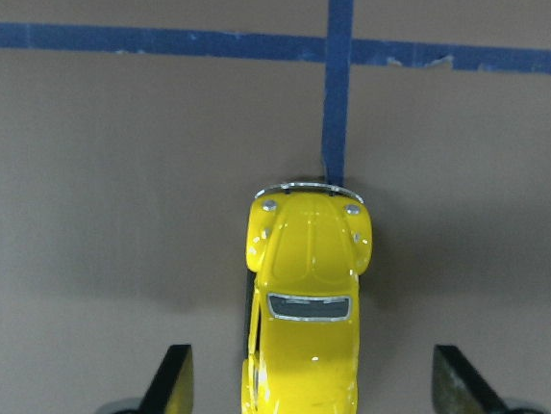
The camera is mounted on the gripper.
Q: What distance is the spot at pixel column 152, row 296 from the camera at?
1: 77 centimetres
2: 30 centimetres
3: 48 centimetres
4: 19 centimetres
A: 4
Q: Less than 8 centimetres from the camera: is that where the spot at pixel column 346, row 215 is?
1: No
2: Yes
A: 1
Q: Between the spot at pixel column 66, row 358 and the spot at pixel column 152, row 296, how far is it?
1: 5 centimetres
2: 10 centimetres
A: 1
Q: Range to the spot at pixel column 66, row 358?
1: 19 centimetres
2: 29 centimetres
A: 1
Q: depth from camera for the spot at pixel column 461, row 229
1: 27 centimetres
2: 13 centimetres
3: 19 centimetres
A: 3
Q: Tell me if the spot at pixel column 520, row 342 is beyond 40 centimetres from the camera.
1: No
2: Yes
A: 1
